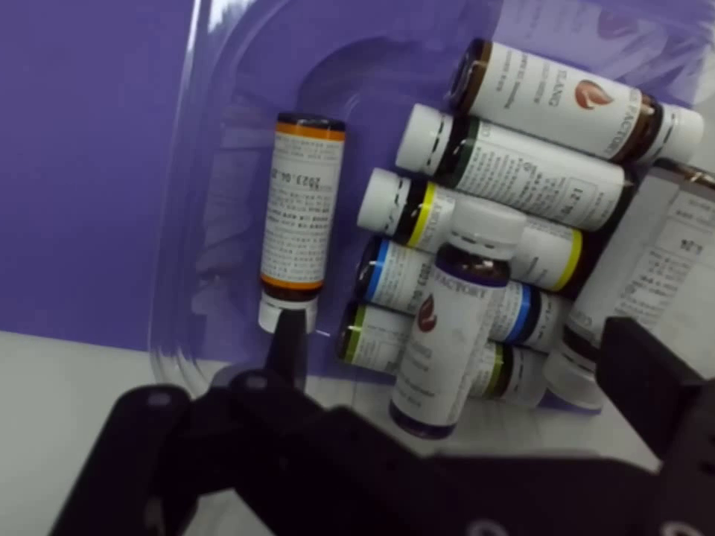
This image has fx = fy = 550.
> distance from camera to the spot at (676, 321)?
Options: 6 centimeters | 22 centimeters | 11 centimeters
22 centimeters
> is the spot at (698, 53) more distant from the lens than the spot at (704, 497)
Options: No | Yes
Yes
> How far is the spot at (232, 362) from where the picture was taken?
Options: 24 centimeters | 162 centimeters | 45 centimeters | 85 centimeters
24 centimeters
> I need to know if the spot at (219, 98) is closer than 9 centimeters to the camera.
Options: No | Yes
No
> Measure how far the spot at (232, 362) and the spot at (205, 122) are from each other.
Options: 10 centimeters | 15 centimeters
10 centimeters
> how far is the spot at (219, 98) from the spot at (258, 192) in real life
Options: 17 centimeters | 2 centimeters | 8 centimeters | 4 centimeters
4 centimeters
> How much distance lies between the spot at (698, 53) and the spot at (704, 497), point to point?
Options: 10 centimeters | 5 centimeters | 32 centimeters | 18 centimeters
18 centimeters
